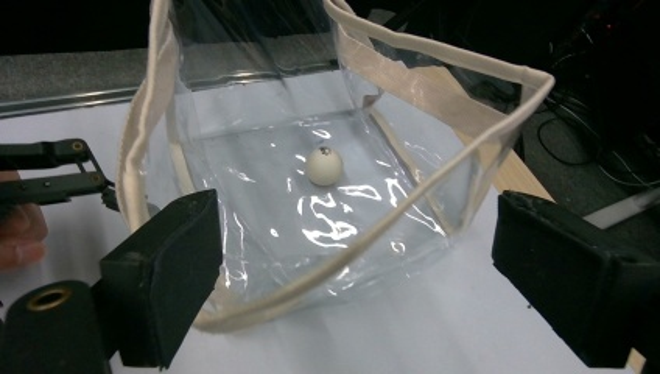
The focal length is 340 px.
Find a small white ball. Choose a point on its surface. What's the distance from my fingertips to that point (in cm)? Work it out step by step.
Where the fingertips would meet: at (356, 206), depth ≈ 11.2 cm
Small white ball: at (322, 165), depth ≈ 35.8 cm
Ahead = object depth - fingertip depth = 35.8 - 11.2 = 24.6 cm
Right of the fingertips ≈ -1.6 cm
Down from the fingertips ≈ -2.8 cm
Distance = √(ahead² + right² + down²) = √(24.6² + (-1.6)² + (-2.8)²) = 24.8 cm
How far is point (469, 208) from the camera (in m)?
0.312
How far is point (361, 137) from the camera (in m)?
0.415
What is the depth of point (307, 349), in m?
0.280
